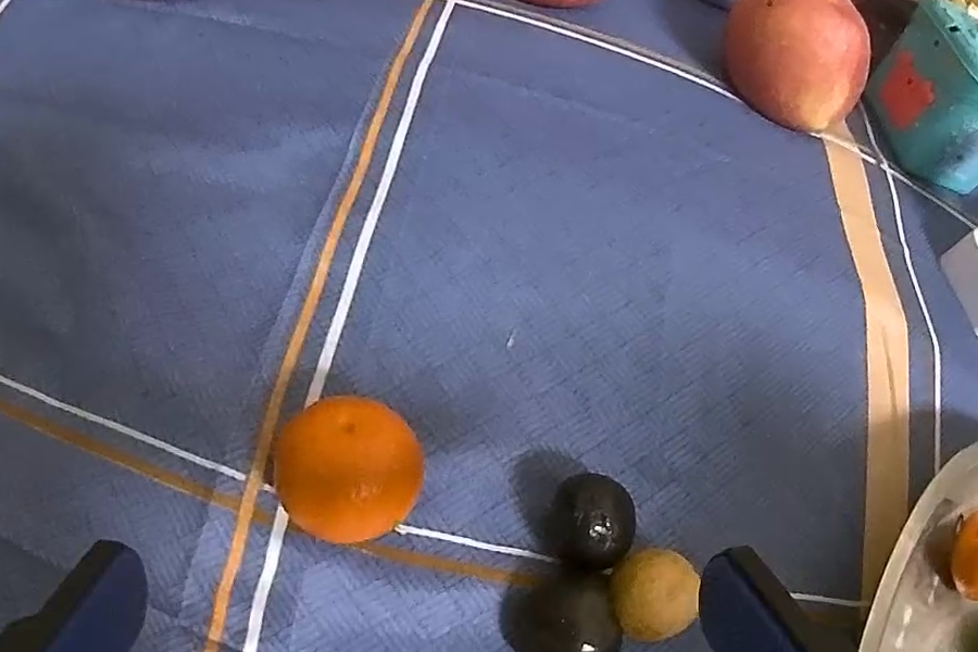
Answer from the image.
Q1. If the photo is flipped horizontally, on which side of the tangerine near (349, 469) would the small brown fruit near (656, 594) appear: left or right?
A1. left

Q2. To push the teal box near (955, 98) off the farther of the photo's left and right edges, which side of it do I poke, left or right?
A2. right

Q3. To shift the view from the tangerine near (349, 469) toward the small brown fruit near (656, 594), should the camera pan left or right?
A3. right

